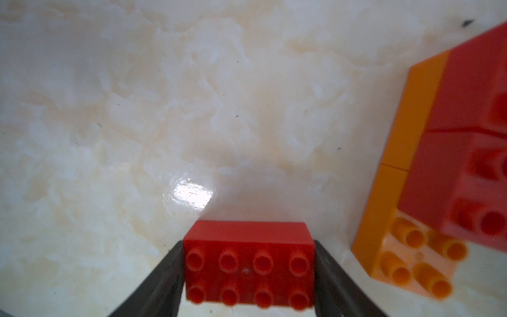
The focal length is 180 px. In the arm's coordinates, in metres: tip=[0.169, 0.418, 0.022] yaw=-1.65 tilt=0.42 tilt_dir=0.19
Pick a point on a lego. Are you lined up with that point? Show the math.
Lego: at (250, 262)
Spot straight below the gripper: (249, 254)
Offset right in the picture: about 0.003 m
Offset up in the picture: about 0.006 m (as if seen from straight overhead; perspective puts the point's pixel below the landing spot)
Picture right, in the arm's axes = (cos(yaw), sin(yaw)) = (cos(-1.65), sin(-1.65)) = (-0.079, -0.997)
Picture up, in the arm's axes = (-sin(yaw), cos(yaw)) = (0.997, -0.079)
Move = offset right * picture right + offset up * picture up = 0.003 * (-0.079, -0.997) + 0.006 * (0.997, -0.079) = (0.006, -0.003) m
Target = tip + move = (0.169, 0.418) + (0.006, -0.003) = (0.175, 0.415) m
Distance to move = sqrt(0.006^2 + (-0.003)^2) = 0.007 m
Lined up (within 0.02 m)? 0.007 < 0.02, so yes
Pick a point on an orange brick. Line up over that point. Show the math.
Orange brick: at (425, 75)
Spot straight below the gripper: (249, 254)
Offset right in the picture: about 0.079 m
Offset up in the picture: about 0.084 m
Picture right, in the arm's axes = (cos(yaw), sin(yaw)) = (cos(-1.65), sin(-1.65)) = (-0.079, -0.997)
Picture up, in the arm's axes = (-sin(yaw), cos(yaw)) = (0.997, -0.079)
Move = offset right * picture right + offset up * picture up = 0.079 * (-0.079, -0.997) + 0.084 * (0.997, -0.079) = (0.078, -0.085) m
Target = tip + move = (0.169, 0.418) + (0.078, -0.085) = (0.247, 0.333) m
Distance to move = sqrt(0.078^2 + (-0.085)^2) = 0.115 m
Already lined up (within 0.02 m)? 0.115 >= 0.02, so no
